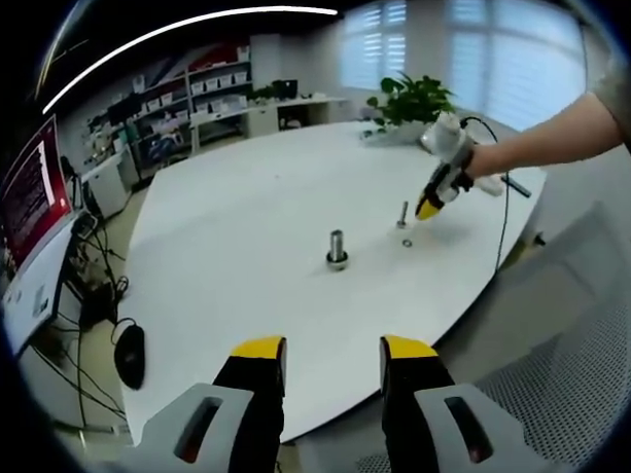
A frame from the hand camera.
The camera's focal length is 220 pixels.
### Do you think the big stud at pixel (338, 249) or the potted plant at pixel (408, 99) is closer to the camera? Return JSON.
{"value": "big stud"}

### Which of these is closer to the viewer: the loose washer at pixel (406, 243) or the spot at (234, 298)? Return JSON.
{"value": "spot at (234, 298)"}

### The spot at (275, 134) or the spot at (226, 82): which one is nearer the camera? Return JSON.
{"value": "spot at (275, 134)"}

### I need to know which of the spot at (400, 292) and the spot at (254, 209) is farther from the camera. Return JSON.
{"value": "spot at (254, 209)"}

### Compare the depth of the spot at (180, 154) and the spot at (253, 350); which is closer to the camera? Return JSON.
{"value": "spot at (253, 350)"}

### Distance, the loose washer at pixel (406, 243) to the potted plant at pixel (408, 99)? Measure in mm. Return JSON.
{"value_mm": 742}

